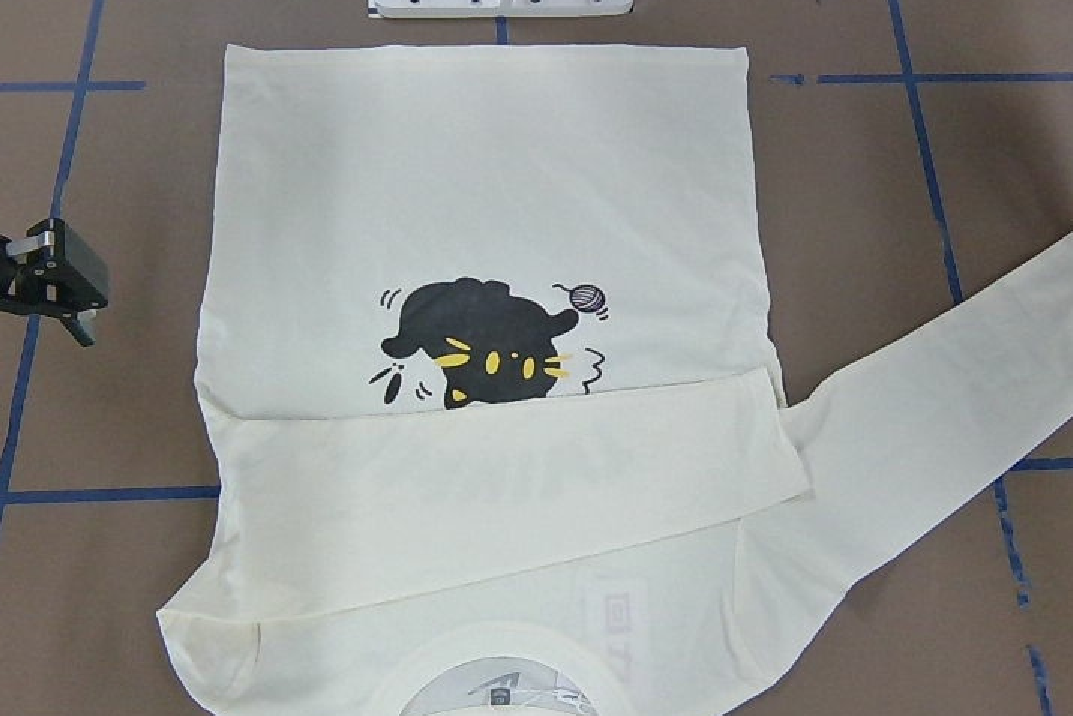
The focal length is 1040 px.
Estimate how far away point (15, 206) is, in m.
0.920
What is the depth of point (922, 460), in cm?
85.3
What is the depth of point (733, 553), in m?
0.812
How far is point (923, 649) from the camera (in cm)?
79.5
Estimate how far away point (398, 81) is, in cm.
98.7
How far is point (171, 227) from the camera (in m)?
0.918
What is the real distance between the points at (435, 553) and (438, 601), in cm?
3.7
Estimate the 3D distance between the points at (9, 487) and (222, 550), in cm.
18.5
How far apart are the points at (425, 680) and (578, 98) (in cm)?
54.9
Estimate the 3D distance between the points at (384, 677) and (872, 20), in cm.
78.5
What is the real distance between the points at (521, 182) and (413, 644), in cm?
41.9
